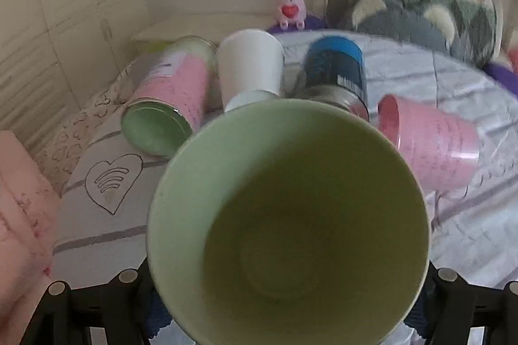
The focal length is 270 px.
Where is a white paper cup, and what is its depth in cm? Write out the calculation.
Location: (250, 57)
Edges: (218, 73), (283, 64)
Size in pixels = sqrt((283 - 218)**2 + (73 - 64)**2) = 66 px
Physical size ~ 6.0 cm
Distance = focal length * physical size / size in pixels = 270 * 6.0 / 66 = 24.5 cm
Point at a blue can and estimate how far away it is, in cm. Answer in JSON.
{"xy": [331, 77], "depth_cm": 19.5}
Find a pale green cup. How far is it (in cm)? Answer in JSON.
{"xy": [287, 240], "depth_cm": 13.0}
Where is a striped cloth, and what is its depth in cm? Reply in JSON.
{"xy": [490, 250], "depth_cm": 13.9}
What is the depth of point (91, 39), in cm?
131.8
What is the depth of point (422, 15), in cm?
72.3
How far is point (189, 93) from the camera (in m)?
0.21
